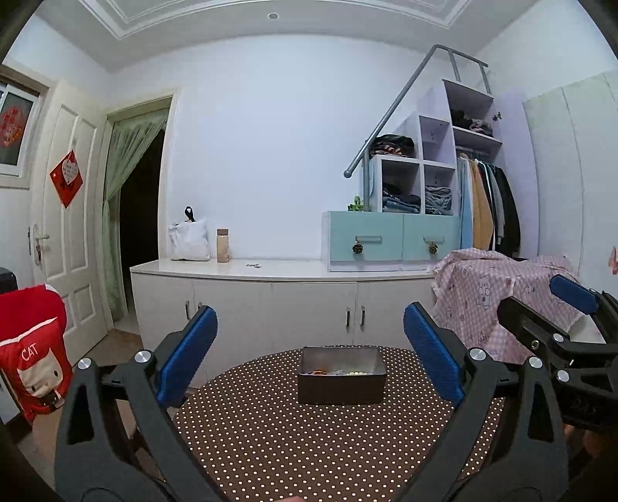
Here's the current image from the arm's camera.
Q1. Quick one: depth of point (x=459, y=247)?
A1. 43.3 inches

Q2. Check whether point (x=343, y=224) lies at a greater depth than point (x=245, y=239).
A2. No

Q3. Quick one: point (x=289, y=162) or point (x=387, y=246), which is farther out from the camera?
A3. Point (x=289, y=162)

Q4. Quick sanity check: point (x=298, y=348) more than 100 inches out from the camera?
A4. No

